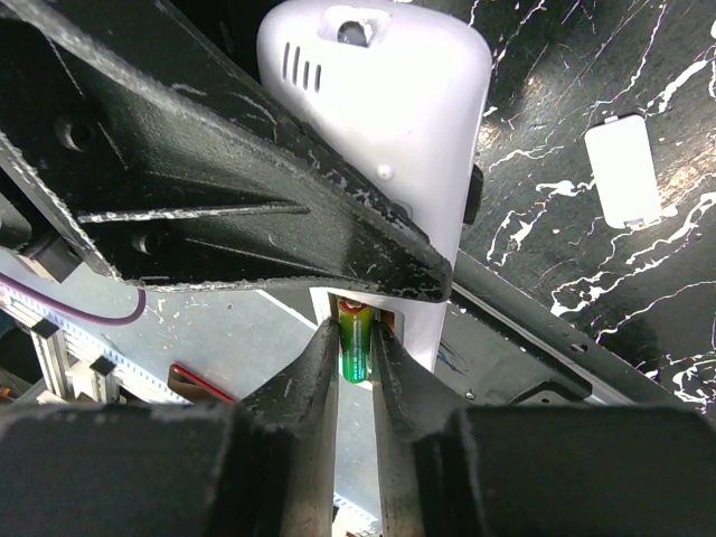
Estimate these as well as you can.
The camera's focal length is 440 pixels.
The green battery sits 19 mm from the gripper's fingertips.
